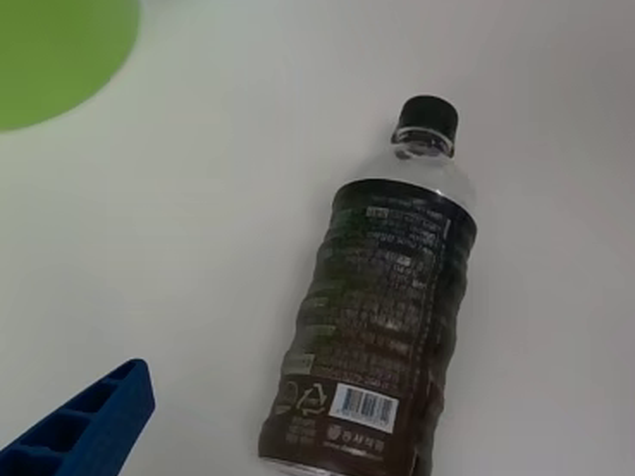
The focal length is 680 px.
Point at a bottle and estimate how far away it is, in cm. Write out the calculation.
Position in the image: (377, 325)
Opposite edges: (313, 270), (458, 314)
Apparent span = √((458 − 313)² + (314 − 270)²) = 152 px
True span ≈ 6.4 cm
Depth = focal length × true span / apparent span = 680 × 6.4 / 152 = 28.6 cm
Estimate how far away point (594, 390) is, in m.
0.307
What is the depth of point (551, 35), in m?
0.426
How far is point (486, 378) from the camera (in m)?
0.308
